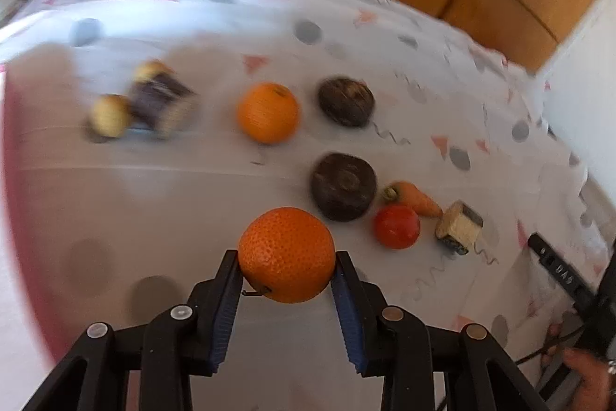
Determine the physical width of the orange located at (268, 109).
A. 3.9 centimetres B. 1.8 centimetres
A.
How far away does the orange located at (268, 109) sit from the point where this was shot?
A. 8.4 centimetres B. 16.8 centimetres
B.
